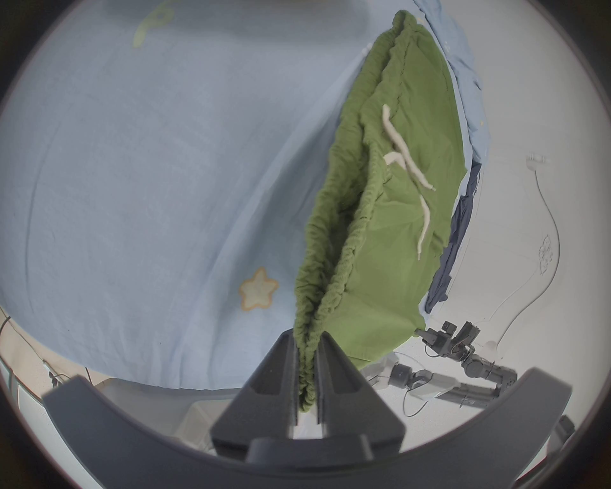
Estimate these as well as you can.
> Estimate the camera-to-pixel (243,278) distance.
~0.114 metres
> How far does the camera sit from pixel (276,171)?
~0.102 metres
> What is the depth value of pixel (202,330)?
~0.106 metres
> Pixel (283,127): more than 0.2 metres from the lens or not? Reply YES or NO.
NO
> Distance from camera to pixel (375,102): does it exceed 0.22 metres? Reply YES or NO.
NO
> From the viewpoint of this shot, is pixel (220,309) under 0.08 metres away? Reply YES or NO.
NO
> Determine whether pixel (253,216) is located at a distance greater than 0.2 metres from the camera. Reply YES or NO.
NO
